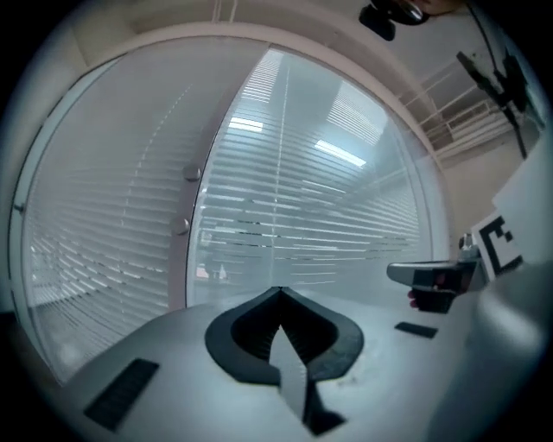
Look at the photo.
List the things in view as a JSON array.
["window blinds", "glass panels", "white table", "black gripper", "black-and-white marker", "dark strips"]

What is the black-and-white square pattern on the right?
It looks like a printed fiducial marker, partly in view.

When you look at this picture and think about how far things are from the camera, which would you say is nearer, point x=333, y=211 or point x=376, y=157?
point x=333, y=211

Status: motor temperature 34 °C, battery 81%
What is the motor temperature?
34 °C

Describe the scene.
A fisheye view looks across a pale tabletop toward large glass panels with slatted blinds. A black gripper sits at the bottom center, and other dark equipment and a black-and-white marker are on the right. Bright lights reflect in the glass.

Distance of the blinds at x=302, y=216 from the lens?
28.2cm from the camera.

